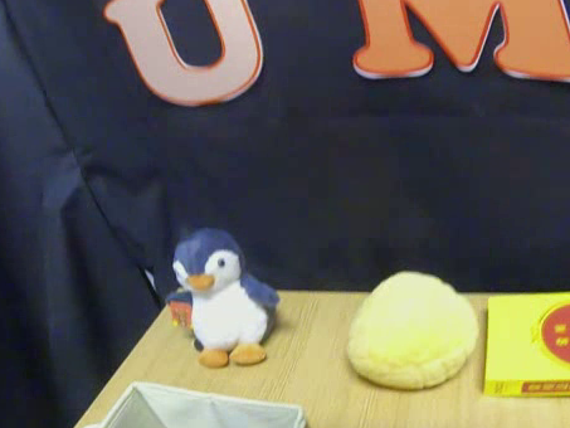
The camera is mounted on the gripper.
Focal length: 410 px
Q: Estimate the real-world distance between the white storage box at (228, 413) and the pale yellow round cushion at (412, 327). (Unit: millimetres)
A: approximately 238 millimetres
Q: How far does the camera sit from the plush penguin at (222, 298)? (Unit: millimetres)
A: approximately 568 millimetres
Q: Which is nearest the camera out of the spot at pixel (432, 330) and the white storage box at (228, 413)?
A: the white storage box at (228, 413)
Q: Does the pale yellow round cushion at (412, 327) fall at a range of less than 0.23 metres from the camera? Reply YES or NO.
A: NO
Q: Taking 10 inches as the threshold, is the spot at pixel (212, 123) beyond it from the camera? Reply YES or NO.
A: YES
